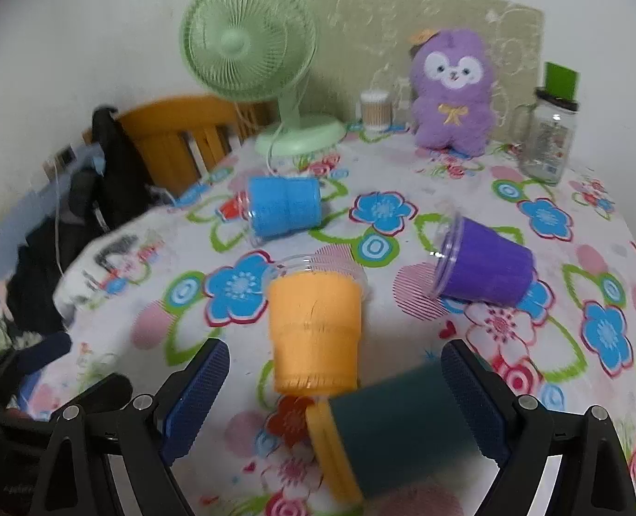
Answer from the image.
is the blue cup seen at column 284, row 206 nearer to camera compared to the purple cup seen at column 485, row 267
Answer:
No
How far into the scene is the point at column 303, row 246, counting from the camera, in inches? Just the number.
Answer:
11.7
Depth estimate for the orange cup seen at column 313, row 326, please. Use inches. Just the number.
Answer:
6.5
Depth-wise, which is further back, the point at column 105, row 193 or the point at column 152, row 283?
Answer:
point at column 105, row 193
